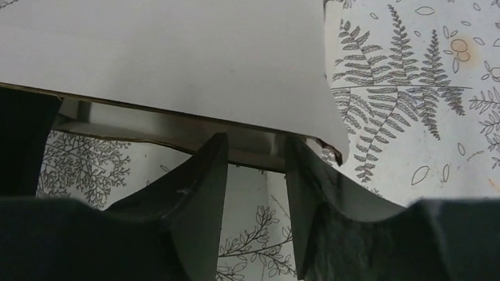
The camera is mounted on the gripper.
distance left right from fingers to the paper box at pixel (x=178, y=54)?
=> Should be 2.4 cm to the left.
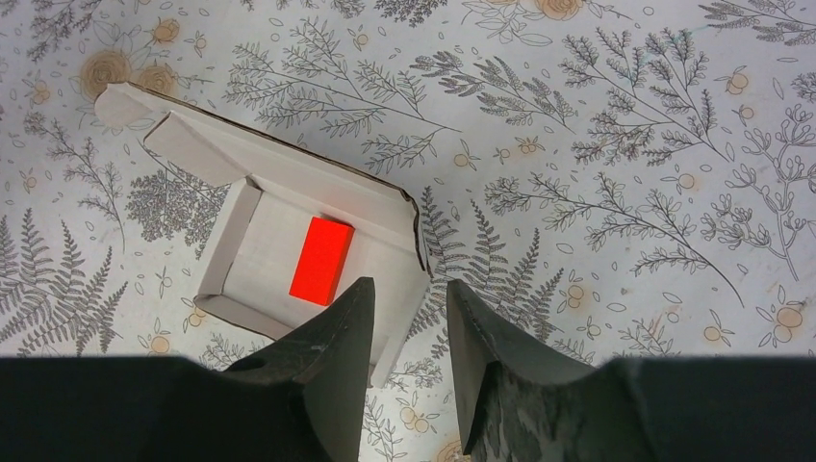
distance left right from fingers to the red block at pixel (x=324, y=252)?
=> Should be 5.2 cm to the left.
